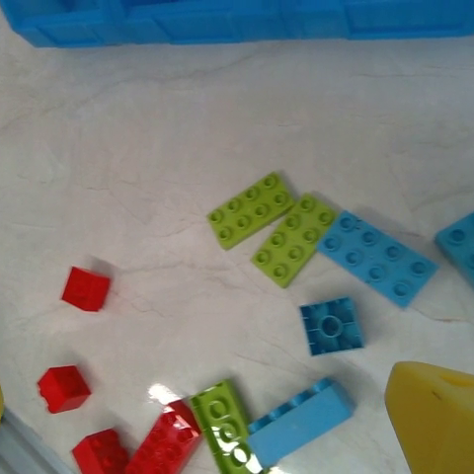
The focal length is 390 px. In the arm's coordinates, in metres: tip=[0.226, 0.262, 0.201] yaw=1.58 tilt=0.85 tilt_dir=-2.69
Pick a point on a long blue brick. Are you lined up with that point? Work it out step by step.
Long blue brick: at (316, 410)
Spot straight below the gripper: (318, 363)
Offset right in the picture ≈ 0.002 m
Offset up in the picture ≈ -0.025 m
Picture right, in the arm's axes = (cos(yaw), sin(yaw)) = (cos(1.58), sin(1.58)) = (-0.009, 1.000)
Picture up, in the arm's axes = (-sin(yaw), cos(yaw)) = (-1.000, -0.009)
Move = offset right × picture right + offset up × picture up = 0.002 × (-0.009, 1.000) + (-0.025) × (-1.000, -0.009) = (0.025, 0.002) m
New position = tip + move = (0.226, 0.262) + (0.025, 0.002) = (0.251, 0.264) m
Length of the move = √(0.025² + 0.002²) = 0.025 m
Lined up (within 0.02 m)? 0.025 ≥ 0.02, so no
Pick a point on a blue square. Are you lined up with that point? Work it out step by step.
Blue square: at (330, 321)
Spot straight below the gripper: (318, 363)
Offset right in the picture ≈ 0.013 m
Offset up in the picture ≈ 0.025 m
Picture right, in the arm's axes = (cos(yaw), sin(yaw)) = (cos(1.58), sin(1.58)) = (-0.009, 1.000)
Picture up, in the arm's axes = (-sin(yaw), cos(yaw)) = (-1.000, -0.009)
Move = offset right × picture right + offset up × picture up = 0.013 × (-0.009, 1.000) + 0.025 × (-1.000, -0.009) = (-0.025, 0.013) m
New position = tip + move = (0.226, 0.262) + (-0.025, 0.013) = (0.201, 0.275) m
Length of the move = √((-0.025)² + 0.013²) = 0.028 m
Lined up (within 0.02 m)? 0.028 ≥ 0.02, so no
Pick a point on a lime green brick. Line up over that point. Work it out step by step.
Lime green brick: at (253, 209)
Spot straight below the gripper: (318, 363)
Offset right in the picture ≈ -0.034 m
Offset up in the picture ≈ 0.109 m
Picture right, in the arm's axes = (cos(yaw), sin(yaw)) = (cos(1.58), sin(1.58)) = (-0.009, 1.000)
Picture up, in the arm's axes = (-sin(yaw), cos(yaw)) = (-1.000, -0.009)
Move = offset right × picture right + offset up × picture up = -0.034 × (-0.009, 1.000) + 0.109 × (-1.000, -0.009) = (-0.109, -0.035) m
New position = tip + move = (0.226, 0.262) + (-0.109, -0.035) = (0.117, 0.227) m
Length of the move = √((-0.109)² + (-0.035)²) = 0.114 m
Lined up to begin with (within 0.02 m)? 0.114 ≥ 0.02, so no
